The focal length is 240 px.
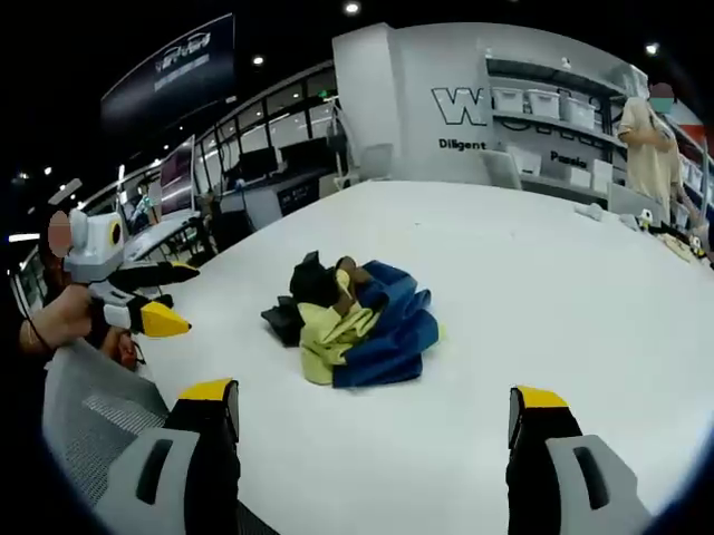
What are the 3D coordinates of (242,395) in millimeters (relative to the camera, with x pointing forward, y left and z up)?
(205, 138, -125)

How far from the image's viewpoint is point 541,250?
1.289ft

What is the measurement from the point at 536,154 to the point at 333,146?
216.2 cm

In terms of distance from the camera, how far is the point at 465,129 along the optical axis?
6.665 ft

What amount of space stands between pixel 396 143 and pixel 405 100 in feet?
1.992

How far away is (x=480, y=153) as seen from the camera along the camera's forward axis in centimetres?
119.7

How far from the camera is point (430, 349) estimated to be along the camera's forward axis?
0.240 meters

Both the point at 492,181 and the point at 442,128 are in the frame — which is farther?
the point at 442,128

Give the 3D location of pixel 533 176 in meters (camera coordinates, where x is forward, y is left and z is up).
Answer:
(1.519, -1.394, 0.877)

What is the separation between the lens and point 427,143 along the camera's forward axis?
229.3 centimetres

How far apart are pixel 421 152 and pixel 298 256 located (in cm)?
247.8

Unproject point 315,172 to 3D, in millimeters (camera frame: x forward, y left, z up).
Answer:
(2299, 593, 1150)

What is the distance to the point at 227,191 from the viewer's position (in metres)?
2.370

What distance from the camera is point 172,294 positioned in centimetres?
41.7

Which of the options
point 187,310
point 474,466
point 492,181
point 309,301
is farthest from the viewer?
point 492,181

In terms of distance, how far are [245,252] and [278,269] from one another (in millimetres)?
182

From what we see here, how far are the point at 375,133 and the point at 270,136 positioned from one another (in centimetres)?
250.0

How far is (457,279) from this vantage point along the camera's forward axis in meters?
0.345

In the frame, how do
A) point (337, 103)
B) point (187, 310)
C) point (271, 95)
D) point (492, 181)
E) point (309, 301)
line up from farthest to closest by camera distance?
point (271, 95) > point (337, 103) > point (492, 181) > point (187, 310) > point (309, 301)

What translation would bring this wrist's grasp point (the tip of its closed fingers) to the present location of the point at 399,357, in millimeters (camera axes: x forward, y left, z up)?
(86, -17, -18)

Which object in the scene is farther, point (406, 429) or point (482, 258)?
point (482, 258)

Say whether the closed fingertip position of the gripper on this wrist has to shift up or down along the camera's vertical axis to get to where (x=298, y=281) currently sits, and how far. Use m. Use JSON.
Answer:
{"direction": "up", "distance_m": 0.053}

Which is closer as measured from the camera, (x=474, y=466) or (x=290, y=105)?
(x=474, y=466)

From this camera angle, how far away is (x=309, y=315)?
0.753 ft

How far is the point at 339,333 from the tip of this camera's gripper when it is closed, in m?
0.091

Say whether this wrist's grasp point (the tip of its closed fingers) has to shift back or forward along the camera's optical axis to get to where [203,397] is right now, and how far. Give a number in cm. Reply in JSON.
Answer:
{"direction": "back", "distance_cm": 5.6}

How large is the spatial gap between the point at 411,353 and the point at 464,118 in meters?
2.698
